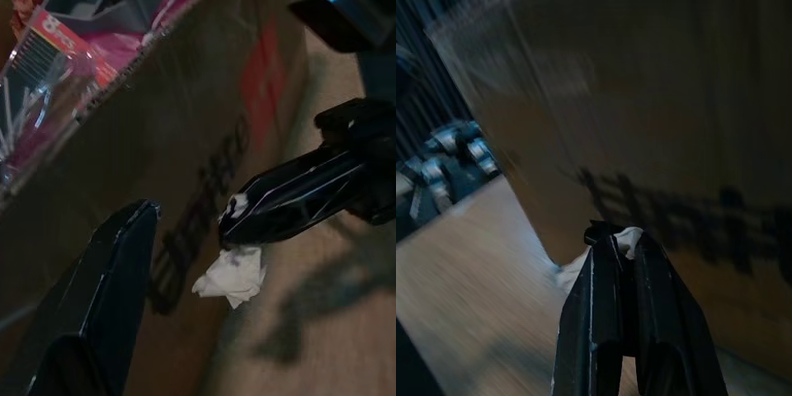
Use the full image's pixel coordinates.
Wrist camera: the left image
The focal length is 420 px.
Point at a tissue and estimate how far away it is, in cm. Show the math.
Pixel: (232, 273)
Edge pixels: (211, 265), (262, 283)
Apparent size = sqrt((262 - 211)^2 + (283 - 265)^2) = 54 px
True size ≈ 2.4 cm
Depth = focal length * true size / apparent size = 420 * 2.4 / 54 = 18.7 cm
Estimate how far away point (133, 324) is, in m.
0.084
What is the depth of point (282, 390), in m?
0.220
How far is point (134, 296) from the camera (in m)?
0.086
